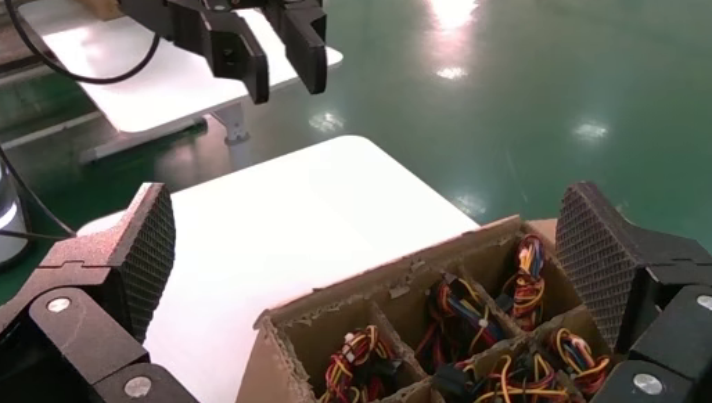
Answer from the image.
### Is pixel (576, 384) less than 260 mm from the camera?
no

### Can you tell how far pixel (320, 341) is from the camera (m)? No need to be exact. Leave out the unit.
0.49

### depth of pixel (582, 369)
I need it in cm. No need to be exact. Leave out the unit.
44

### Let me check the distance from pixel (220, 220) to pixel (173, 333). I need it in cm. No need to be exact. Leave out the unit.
23

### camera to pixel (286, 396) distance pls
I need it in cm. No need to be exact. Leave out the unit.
42

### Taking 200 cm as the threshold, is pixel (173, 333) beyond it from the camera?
no

